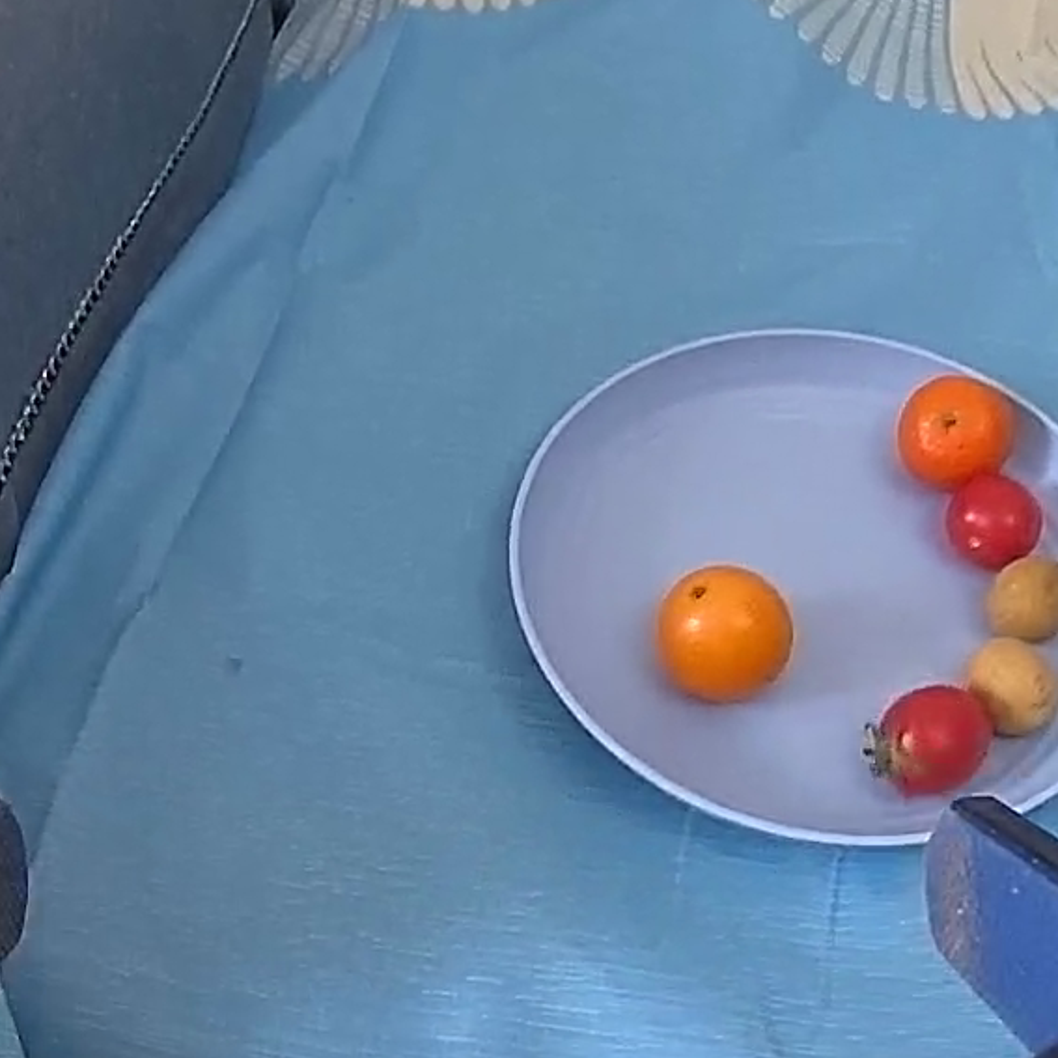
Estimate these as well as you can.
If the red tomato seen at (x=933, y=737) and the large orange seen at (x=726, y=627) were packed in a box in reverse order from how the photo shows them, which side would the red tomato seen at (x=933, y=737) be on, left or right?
left
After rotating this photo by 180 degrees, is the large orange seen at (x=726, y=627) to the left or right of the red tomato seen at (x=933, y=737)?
right
